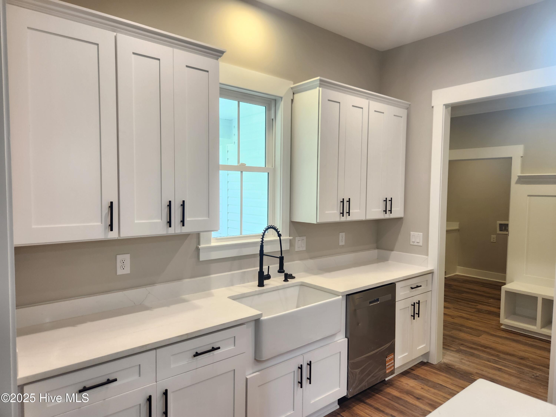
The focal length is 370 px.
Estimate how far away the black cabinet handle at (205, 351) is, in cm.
191.5
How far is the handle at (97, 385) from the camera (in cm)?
159.7
